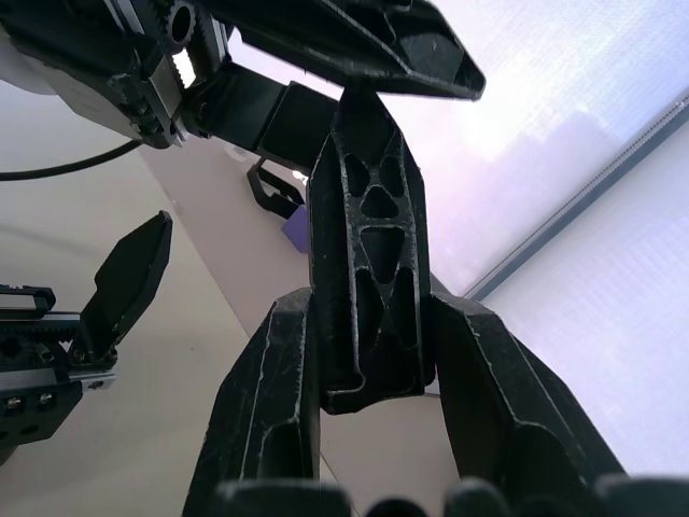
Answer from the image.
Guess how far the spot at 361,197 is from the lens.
3.9 inches.
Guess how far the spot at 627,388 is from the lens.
26.8 inches.
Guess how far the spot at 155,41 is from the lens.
3.7 inches.
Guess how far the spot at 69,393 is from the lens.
6.2 inches.
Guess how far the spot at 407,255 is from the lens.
3.7 inches.
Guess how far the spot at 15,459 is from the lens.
7.4 inches.
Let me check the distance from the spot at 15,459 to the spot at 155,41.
7.7 inches.
